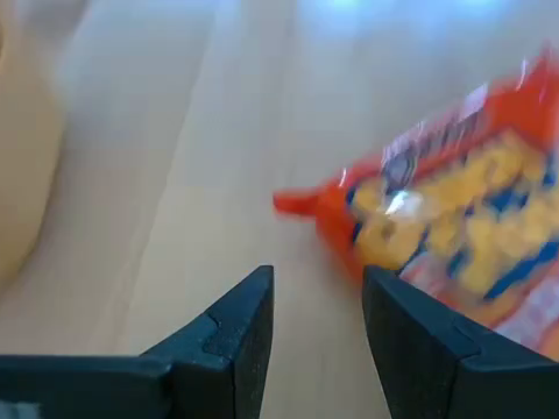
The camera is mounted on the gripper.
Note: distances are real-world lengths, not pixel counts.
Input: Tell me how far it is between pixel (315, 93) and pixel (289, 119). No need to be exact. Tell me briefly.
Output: approx 21 millimetres
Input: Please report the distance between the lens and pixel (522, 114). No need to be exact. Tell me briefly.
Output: About 130 millimetres.
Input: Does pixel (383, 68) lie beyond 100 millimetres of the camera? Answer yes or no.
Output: yes
